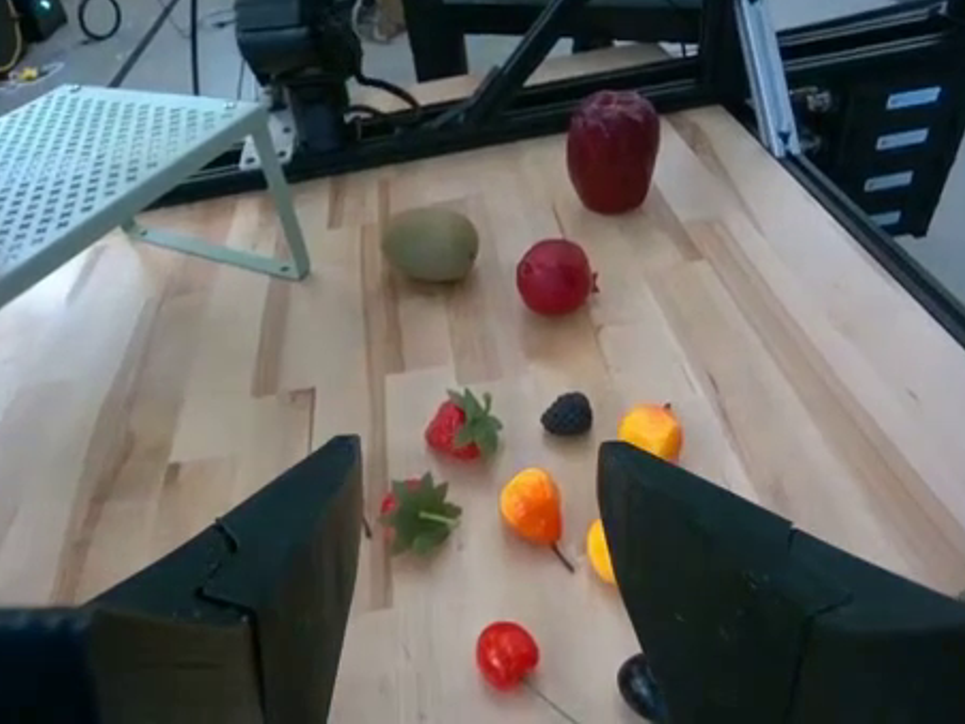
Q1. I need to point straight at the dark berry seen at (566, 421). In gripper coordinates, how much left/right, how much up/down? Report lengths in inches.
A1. right: 2.6; down: 4.2

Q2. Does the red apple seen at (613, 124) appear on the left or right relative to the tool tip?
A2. right

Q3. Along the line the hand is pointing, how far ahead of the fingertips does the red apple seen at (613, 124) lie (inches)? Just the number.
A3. 15.9

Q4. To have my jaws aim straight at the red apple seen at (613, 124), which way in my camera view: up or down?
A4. up

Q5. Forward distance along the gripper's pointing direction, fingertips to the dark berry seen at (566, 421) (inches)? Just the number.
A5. 9.1

